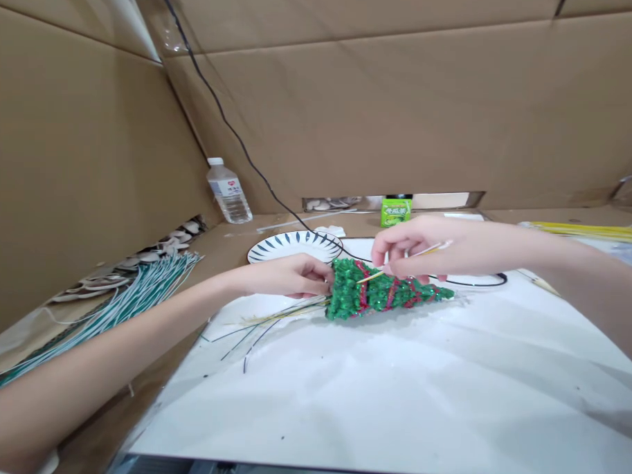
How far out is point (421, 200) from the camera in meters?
0.612

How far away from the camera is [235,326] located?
0.899 feet

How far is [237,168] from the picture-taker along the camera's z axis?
61.5 centimetres

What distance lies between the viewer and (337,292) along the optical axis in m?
0.230

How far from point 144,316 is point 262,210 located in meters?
0.523

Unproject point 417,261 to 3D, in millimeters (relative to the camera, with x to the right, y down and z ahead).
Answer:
(77, 24, 158)

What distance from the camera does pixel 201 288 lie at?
202 mm

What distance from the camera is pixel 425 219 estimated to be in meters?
0.164

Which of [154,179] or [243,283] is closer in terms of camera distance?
[243,283]

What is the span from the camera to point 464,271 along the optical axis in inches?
5.45

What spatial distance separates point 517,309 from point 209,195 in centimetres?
70.4

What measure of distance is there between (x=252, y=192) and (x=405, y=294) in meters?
0.548

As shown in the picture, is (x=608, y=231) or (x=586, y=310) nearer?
(x=586, y=310)

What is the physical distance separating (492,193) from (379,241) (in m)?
0.558

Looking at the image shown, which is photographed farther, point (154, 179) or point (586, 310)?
point (154, 179)

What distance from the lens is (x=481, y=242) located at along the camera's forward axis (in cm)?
13.3

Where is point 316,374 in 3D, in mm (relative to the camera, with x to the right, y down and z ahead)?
(1, 186, 214)

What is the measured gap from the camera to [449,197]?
592 millimetres

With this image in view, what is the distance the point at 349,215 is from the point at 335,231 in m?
0.158

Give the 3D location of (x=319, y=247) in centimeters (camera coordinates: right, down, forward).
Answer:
(1.0, 3.0, 47.2)

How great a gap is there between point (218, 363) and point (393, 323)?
0.209 metres
